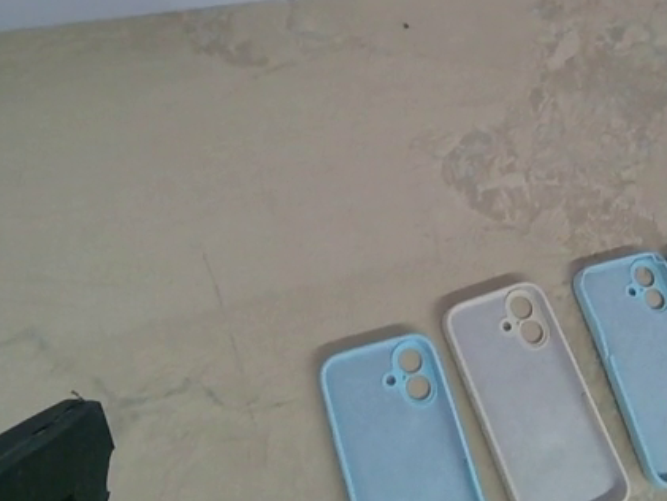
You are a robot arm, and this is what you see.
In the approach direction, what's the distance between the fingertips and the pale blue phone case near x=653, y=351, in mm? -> 276
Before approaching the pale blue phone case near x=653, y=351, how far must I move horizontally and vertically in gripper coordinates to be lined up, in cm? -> right by 18.6 / down by 20.2
